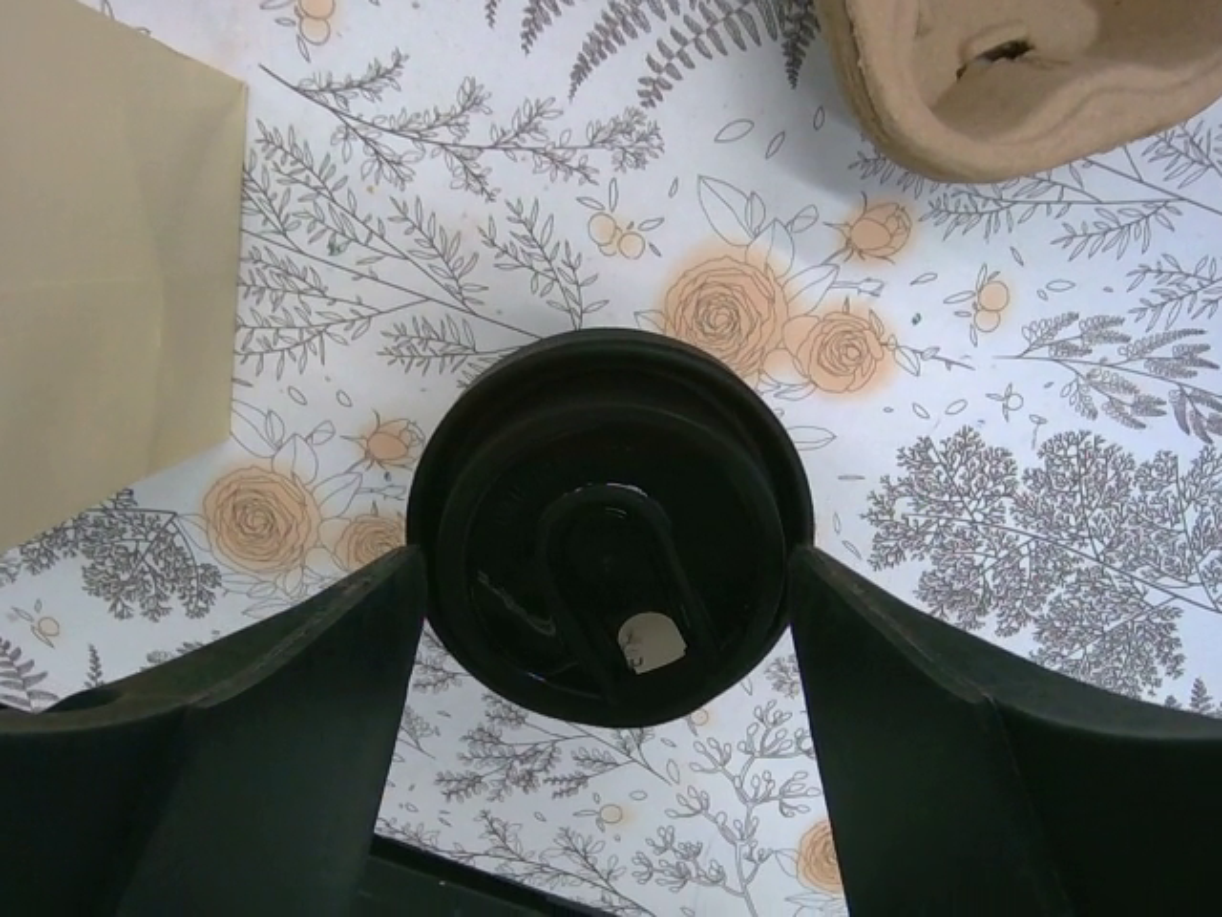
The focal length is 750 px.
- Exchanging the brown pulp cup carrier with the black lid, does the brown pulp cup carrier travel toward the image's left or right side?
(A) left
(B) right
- A
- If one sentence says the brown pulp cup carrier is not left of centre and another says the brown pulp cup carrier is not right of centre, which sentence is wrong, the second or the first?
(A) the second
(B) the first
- A
